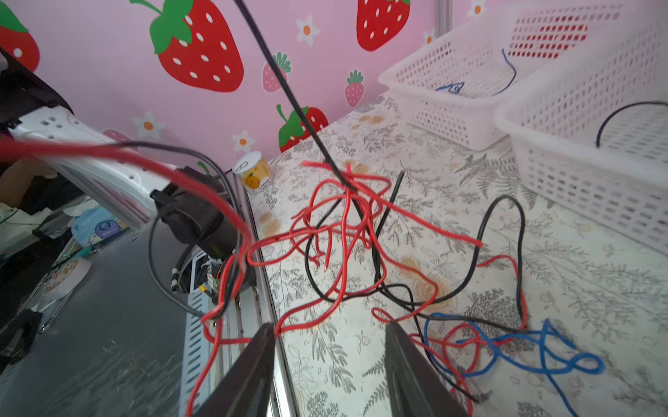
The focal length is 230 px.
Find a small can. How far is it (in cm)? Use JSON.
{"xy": [251, 167], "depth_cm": 50.6}
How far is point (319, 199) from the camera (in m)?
0.449
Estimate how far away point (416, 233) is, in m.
0.324
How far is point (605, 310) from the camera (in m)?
0.205
